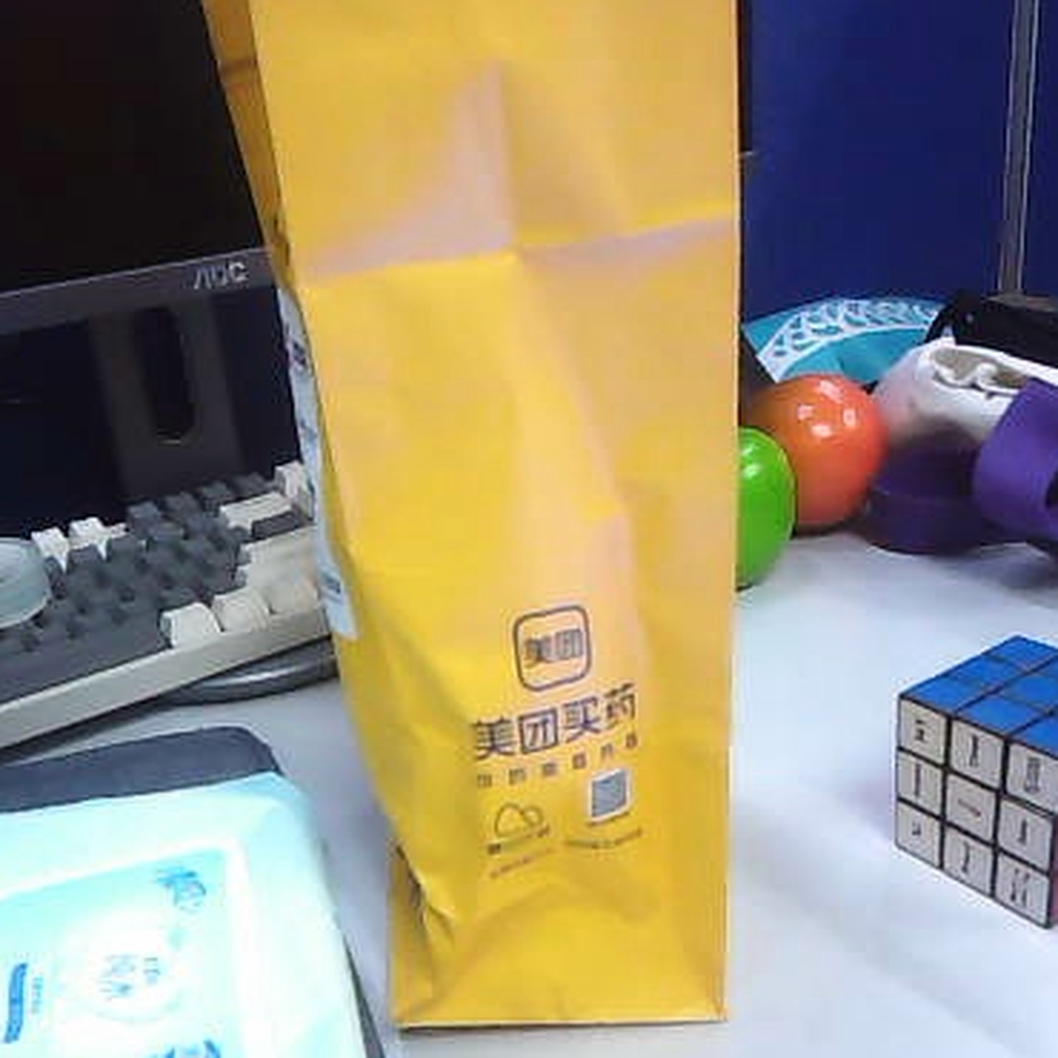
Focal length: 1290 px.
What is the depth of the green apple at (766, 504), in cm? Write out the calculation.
True span ≈ 6.7 cm
Edges: (766, 433), (766, 576)
Apparent span = 576 - 433 = 143 px
Distance from the camera = focal length × true span / apparent span = 1290 × 6.7 / 143 = 60.4 cm
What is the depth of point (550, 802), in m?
0.32
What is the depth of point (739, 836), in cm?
43.3
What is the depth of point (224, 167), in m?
0.54
